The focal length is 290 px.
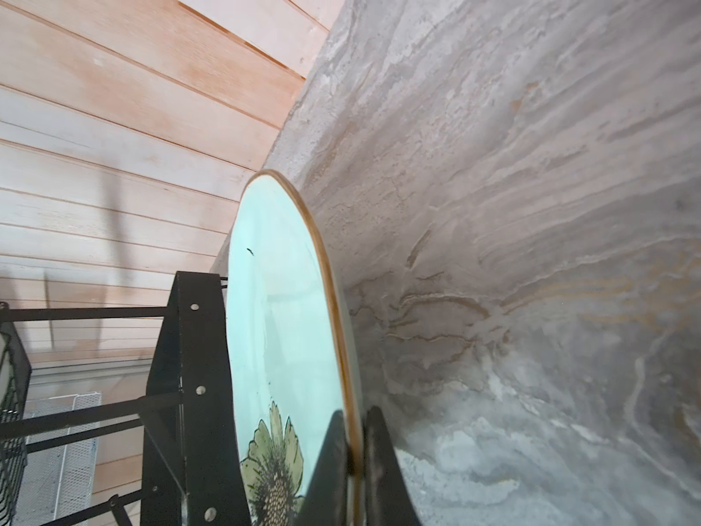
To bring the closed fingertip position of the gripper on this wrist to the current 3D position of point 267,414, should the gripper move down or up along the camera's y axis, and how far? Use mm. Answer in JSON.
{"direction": "down", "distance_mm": 42}

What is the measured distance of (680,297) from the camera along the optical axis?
8.6cm

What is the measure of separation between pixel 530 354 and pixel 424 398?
5.9 centimetres

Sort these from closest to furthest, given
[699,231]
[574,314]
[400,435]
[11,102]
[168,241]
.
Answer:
[699,231] < [574,314] < [400,435] < [11,102] < [168,241]

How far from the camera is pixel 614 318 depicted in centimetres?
9.7

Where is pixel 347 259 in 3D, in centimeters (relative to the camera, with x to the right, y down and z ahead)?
(-0.3, -0.3, 21.4)

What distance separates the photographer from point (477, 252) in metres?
0.136

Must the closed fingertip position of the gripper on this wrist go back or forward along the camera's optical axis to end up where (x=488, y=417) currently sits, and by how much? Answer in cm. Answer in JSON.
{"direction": "forward", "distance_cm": 3.1}

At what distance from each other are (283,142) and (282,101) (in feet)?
0.167

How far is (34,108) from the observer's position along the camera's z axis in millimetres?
286

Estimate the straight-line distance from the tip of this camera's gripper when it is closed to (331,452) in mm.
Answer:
26

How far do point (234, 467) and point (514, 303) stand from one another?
0.869ft

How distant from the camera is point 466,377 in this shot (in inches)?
5.33

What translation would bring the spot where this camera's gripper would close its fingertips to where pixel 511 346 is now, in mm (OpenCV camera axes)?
(67, -17, 26)

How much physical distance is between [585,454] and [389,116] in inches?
7.24

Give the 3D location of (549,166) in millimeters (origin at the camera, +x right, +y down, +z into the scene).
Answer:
(79, -36, 115)

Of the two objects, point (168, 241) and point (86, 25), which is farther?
point (168, 241)

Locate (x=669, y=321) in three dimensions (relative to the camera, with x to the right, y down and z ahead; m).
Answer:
(0.095, 0.016, 0.087)

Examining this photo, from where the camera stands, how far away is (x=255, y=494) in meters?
0.191

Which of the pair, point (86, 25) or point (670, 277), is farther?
point (86, 25)

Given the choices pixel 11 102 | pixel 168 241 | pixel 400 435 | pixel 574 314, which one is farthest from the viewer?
pixel 168 241

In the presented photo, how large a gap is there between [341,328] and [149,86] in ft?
1.115

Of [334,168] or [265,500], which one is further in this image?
[334,168]

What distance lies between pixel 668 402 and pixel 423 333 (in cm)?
8.9

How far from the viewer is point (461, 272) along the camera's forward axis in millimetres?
142

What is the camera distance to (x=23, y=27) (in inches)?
9.33

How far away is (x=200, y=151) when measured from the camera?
362 millimetres
